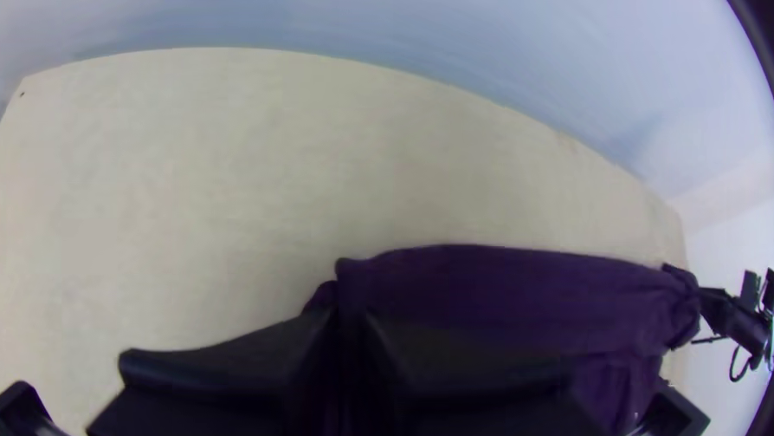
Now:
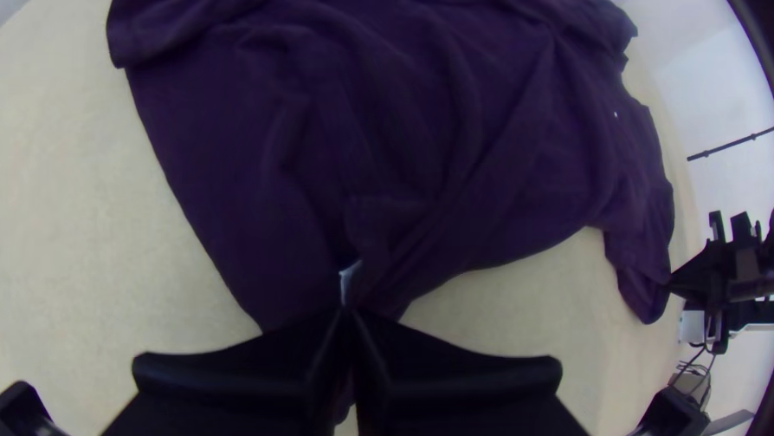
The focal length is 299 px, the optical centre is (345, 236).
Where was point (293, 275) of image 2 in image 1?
out of view
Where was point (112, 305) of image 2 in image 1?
out of view
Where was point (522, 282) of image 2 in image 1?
out of view
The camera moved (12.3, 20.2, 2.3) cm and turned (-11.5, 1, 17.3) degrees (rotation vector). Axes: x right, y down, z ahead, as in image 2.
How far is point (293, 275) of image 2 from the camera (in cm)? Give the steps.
Match in image 1: out of view, so can't triangulate
Depth by eye ≈ 12.2 cm
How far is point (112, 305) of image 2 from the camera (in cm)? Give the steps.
Match in image 1: out of view, so can't triangulate
Depth by eye ≈ 11.4 cm
